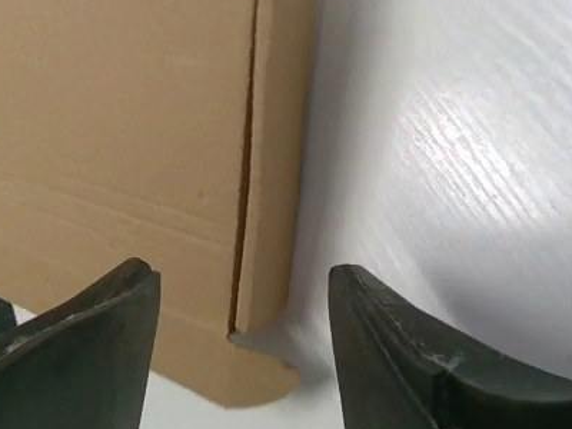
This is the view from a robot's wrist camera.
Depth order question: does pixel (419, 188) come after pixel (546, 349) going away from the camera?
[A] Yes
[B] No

A

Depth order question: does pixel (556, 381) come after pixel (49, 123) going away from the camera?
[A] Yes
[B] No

B

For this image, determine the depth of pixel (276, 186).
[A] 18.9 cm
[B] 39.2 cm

A

